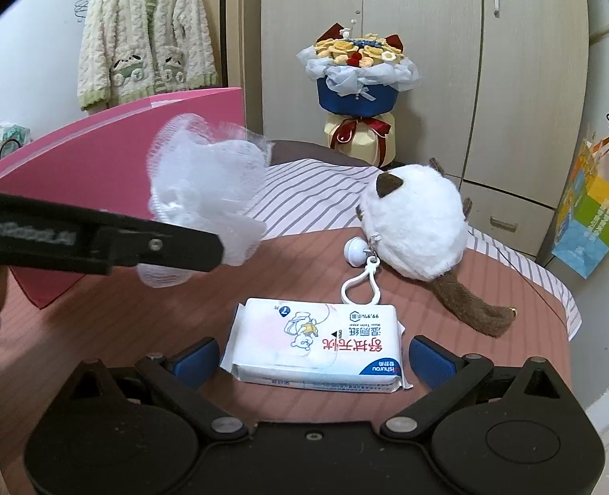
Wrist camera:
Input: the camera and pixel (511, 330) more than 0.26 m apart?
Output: no
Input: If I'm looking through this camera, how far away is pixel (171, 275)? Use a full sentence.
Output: In camera coordinates, pixel (171, 275) has a depth of 0.135 m.
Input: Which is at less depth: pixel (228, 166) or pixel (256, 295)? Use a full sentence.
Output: Checking pixel (228, 166) against pixel (256, 295), the one with less depth is pixel (228, 166).
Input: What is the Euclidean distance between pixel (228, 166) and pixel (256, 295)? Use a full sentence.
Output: The estimated distance from pixel (256, 295) to pixel (228, 166) is 0.084 m.
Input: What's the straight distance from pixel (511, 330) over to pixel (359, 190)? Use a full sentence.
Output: Measured point to point, pixel (511, 330) and pixel (359, 190) are 0.217 m apart.
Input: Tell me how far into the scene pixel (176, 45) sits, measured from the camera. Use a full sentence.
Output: Seen from the camera, pixel (176, 45) lies at a depth of 0.859 m.
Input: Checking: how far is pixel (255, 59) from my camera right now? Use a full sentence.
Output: Pixel (255, 59) sits 1.030 m from the camera.
